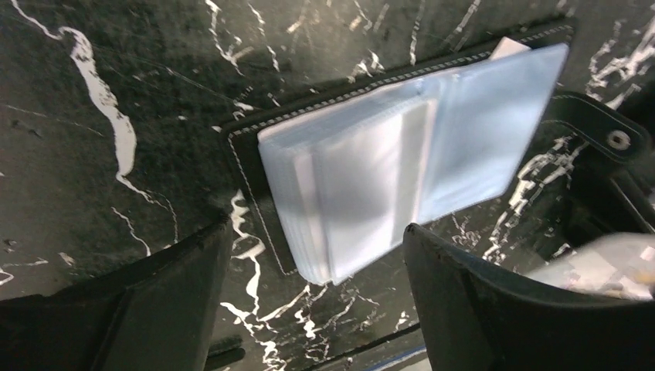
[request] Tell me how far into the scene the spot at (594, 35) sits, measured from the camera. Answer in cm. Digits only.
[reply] 15.7
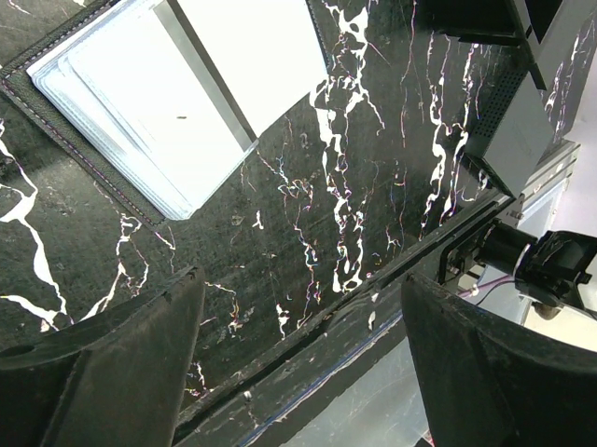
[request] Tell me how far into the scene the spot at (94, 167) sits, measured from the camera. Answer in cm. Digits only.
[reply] 19.6
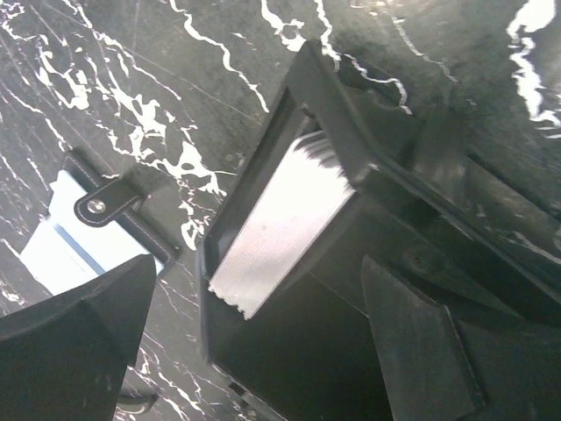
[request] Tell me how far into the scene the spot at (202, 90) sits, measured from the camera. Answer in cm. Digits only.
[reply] 18.7
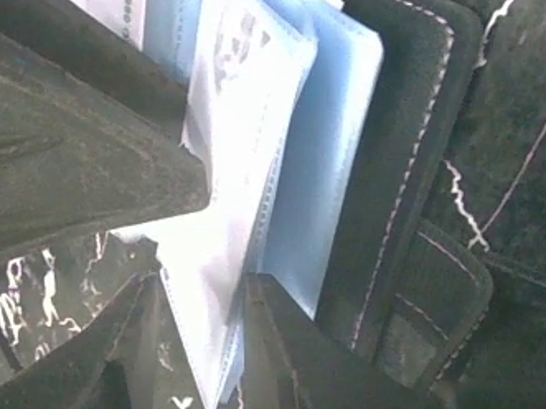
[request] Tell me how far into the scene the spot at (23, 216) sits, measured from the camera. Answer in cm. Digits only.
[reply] 14.9
